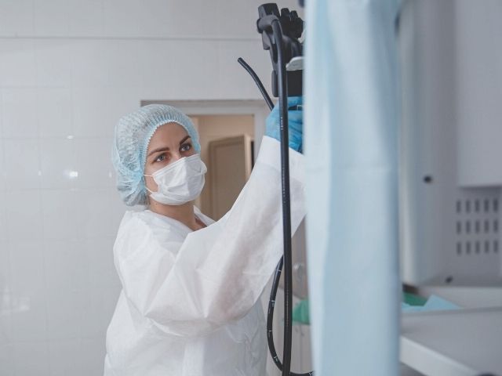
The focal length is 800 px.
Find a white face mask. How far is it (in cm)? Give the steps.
Location: (180, 181)
Edges: (154, 199), (204, 164)
Size in pixels = sqrt((204 - 154)^2 + (199 - 164)^2) = 61 px
True size: about 15.7 cm
Depth = focal length * true size / size in pixels = 800 * 15.7 / 61 = 205.9 cm
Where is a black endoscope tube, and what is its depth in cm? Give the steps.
Location: (279, 264)
Edges: (239, 57), (281, 370)
Size in pixels = sqrt((281 - 239)^2 + (370 - 57)^2) = 316 px
True size: about 67.5 cm
Depth = focal length * true size / size in pixels = 800 * 67.5 / 316 = 170.9 cm
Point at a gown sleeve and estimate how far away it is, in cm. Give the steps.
Location: (214, 255)
Edges: (143, 315), (303, 178)
Size in pixels = sqrt((303 - 143)^2 + (315 - 178)^2) = 211 px
True size: about 43.4 cm
Depth = focal length * true size / size in pixels = 800 * 43.4 / 211 = 164.5 cm
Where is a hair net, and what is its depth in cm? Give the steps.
Location: (138, 146)
Edges: (118, 191), (165, 105)
Size in pixels = sqrt((165 - 118)^2 + (191 - 105)^2) = 98 px
True size: about 25.6 cm
Depth = focal length * true size / size in pixels = 800 * 25.6 / 98 = 209.0 cm
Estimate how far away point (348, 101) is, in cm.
113.5
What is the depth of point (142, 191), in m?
2.154
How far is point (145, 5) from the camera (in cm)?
302.1
